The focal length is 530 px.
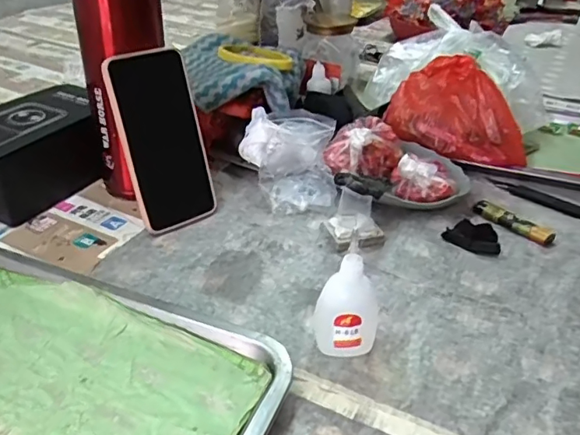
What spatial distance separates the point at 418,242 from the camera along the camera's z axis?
0.512m

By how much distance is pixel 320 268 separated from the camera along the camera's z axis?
1.550ft

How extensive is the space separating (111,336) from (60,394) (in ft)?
0.186

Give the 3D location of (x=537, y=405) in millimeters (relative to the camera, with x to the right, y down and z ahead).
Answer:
(166, 126, 359)

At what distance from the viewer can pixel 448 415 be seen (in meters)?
0.350

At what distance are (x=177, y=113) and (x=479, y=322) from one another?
0.324 meters

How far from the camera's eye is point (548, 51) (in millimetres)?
1059

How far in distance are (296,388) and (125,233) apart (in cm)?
23.9

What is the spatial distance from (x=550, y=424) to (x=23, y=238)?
1.501ft

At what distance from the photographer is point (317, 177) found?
560mm

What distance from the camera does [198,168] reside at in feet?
1.710

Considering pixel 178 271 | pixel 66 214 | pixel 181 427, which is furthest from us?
pixel 66 214

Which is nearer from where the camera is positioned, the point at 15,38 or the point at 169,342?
the point at 169,342

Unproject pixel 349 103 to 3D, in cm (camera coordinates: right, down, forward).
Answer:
(7.5, -14.5, 68.1)

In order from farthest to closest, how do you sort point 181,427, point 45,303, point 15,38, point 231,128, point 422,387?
1. point 15,38
2. point 231,128
3. point 45,303
4. point 422,387
5. point 181,427

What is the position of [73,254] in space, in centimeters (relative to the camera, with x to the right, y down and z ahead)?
(-19.5, 3.3, 47.9)

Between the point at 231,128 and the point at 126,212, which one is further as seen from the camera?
the point at 231,128

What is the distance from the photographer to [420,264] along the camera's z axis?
0.484 meters

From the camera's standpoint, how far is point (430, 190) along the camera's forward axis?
54.7 centimetres

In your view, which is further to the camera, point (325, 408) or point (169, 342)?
point (169, 342)

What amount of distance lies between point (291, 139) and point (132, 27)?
0.188 metres

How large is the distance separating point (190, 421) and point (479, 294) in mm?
256

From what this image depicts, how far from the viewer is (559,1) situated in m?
1.475
